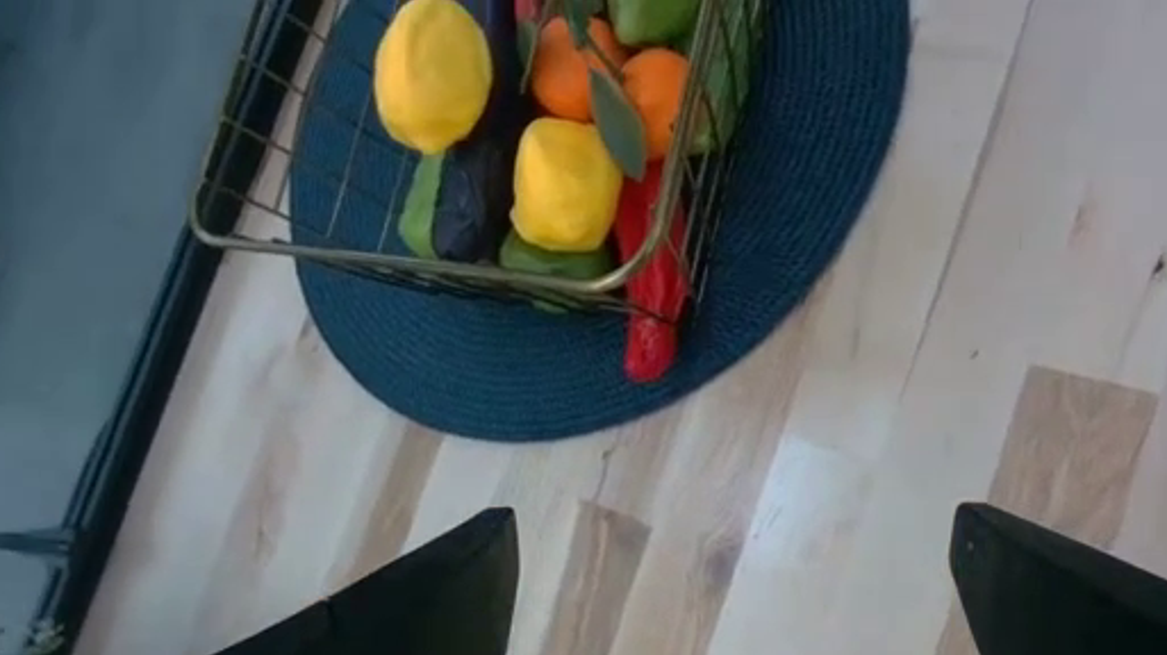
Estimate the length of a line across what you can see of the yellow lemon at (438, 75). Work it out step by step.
True size ~ 5.1 cm
Edges: (374, 75), (492, 75)
Size in pixels = 492 - 374 = 118 px
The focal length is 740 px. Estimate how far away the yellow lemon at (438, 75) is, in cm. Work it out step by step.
Distance = focal length * true size / size in pixels = 740 * 5.1 / 118 = 32.0 cm
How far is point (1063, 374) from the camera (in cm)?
29.1
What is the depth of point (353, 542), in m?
0.409
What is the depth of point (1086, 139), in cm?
30.4
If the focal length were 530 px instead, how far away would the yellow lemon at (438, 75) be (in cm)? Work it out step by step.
Distance = focal length * true size / size in pixels = 530 * 5.1 / 118 = 22.9 cm
